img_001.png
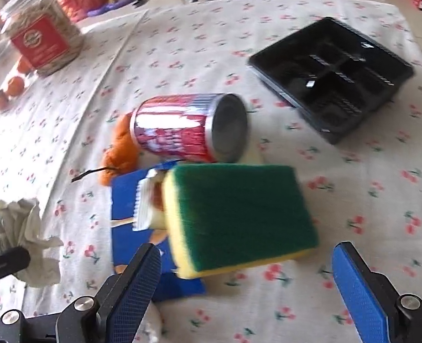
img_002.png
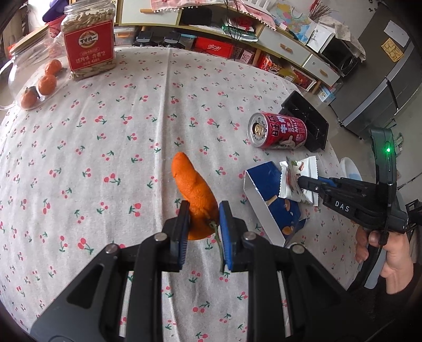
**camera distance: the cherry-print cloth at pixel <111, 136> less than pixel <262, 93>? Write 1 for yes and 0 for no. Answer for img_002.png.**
1

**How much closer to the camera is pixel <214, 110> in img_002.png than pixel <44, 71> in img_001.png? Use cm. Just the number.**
15.3

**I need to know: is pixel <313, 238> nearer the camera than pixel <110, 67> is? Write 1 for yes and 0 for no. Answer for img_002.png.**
1

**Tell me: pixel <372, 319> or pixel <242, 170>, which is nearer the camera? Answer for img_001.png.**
pixel <372, 319>

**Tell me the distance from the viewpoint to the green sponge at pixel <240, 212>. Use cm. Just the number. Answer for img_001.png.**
15.2

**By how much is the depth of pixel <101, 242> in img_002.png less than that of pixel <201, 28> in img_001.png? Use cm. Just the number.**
22.2

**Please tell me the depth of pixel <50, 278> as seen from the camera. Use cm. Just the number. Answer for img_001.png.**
18.7

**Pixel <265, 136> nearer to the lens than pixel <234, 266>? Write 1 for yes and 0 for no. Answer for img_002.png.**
0

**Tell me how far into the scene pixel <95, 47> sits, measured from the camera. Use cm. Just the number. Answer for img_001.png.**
39.0

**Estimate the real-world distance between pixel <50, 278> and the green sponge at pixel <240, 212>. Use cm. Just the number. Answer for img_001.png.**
16.2

